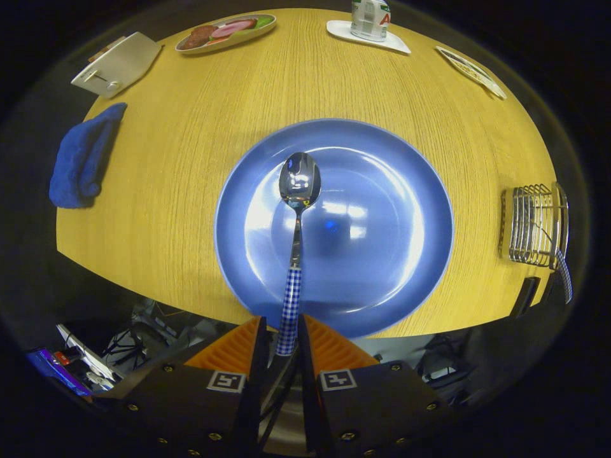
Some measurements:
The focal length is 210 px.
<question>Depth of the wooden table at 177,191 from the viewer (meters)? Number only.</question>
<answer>0.200</answer>
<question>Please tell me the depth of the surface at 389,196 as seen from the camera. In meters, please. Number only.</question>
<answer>0.182</answer>
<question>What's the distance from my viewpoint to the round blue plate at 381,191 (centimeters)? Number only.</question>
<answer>18.3</answer>
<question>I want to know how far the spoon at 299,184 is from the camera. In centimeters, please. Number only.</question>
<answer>17.2</answer>
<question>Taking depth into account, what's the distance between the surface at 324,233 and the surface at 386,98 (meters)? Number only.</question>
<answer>0.199</answer>
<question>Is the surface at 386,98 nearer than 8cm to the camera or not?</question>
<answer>no</answer>
